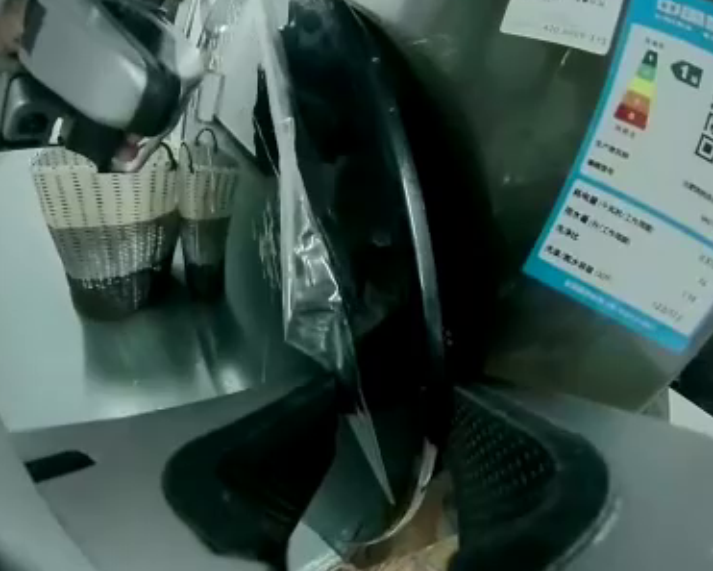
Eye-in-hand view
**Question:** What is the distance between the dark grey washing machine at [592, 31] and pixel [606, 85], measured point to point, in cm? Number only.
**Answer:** 1.9

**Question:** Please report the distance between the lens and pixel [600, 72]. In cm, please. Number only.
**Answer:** 5.6

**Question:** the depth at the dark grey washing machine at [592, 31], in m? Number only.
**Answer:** 0.052

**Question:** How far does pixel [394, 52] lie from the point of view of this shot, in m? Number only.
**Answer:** 0.108

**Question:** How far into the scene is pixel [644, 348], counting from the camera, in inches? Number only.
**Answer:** 2.8

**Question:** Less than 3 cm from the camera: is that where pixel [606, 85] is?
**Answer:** No

